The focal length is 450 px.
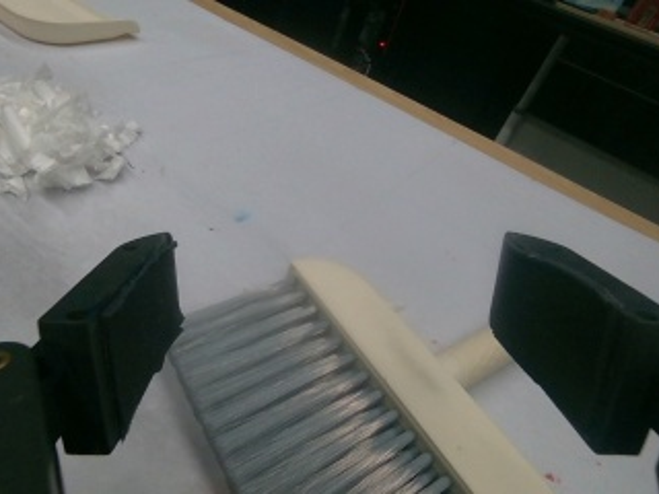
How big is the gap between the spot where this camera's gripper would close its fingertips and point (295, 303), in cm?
11.5

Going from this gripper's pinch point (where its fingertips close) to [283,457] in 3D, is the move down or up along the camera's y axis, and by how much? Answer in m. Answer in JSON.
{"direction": "down", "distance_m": 0.071}

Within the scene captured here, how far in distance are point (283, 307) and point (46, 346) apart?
160 millimetres

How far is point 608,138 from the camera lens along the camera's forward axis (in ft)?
4.889

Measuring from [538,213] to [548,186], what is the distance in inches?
2.72

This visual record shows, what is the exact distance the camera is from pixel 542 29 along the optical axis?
1033 mm

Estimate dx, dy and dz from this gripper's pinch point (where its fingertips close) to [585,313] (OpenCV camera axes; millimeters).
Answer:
(42, 5, -35)

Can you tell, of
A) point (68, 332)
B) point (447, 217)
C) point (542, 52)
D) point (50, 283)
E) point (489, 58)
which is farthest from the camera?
point (489, 58)

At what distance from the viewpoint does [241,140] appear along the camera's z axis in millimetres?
334

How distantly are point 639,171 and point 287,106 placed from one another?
1490mm

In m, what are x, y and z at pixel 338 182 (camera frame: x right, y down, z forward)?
(0.006, -0.048, 0.330)

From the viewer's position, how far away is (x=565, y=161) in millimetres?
1593

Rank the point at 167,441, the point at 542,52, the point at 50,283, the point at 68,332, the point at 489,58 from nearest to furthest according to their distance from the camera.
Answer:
the point at 68,332
the point at 167,441
the point at 50,283
the point at 542,52
the point at 489,58

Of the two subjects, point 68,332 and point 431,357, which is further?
point 431,357

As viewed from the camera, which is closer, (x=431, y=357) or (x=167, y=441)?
(x=167, y=441)

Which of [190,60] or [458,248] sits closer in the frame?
[458,248]

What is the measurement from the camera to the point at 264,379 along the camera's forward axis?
0.185 m

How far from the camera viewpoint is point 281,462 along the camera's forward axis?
161mm

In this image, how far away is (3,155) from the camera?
244 millimetres

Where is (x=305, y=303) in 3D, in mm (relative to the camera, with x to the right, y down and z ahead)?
(-12, 28, 225)

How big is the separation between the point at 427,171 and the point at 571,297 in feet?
1.022

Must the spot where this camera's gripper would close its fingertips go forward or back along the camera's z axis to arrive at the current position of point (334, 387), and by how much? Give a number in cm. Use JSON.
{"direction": "forward", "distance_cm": 7.7}

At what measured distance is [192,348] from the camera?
0.189 metres

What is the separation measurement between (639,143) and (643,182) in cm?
12.9

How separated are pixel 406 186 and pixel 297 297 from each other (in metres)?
0.165

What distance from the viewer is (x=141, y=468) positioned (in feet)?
0.495

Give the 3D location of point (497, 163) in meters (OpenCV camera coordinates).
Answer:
(0.159, -0.080, 0.438)
